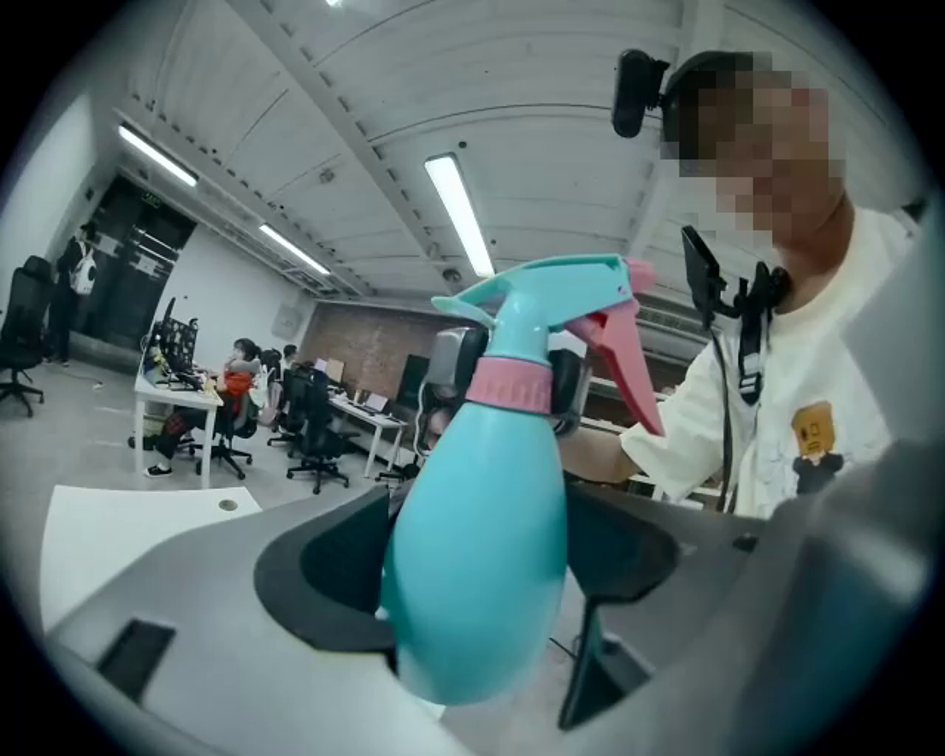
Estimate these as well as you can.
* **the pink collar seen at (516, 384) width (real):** 1.7 cm
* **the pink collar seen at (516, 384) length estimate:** 3.0 cm
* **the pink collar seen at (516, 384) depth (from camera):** 7.5 cm
